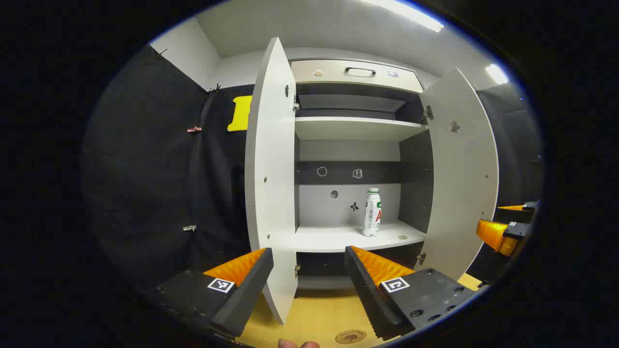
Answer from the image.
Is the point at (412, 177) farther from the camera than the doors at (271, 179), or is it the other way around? point at (412, 177)
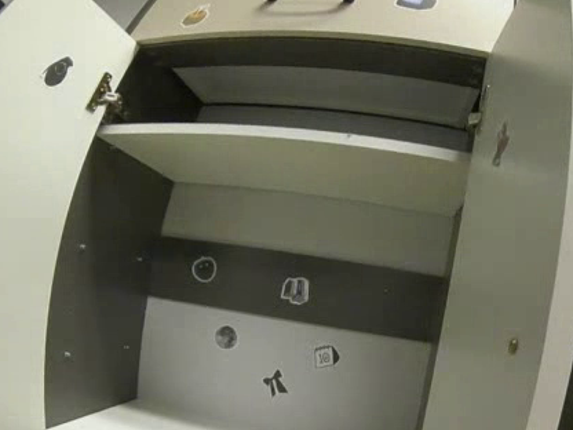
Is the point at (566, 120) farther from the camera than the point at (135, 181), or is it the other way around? point at (135, 181)
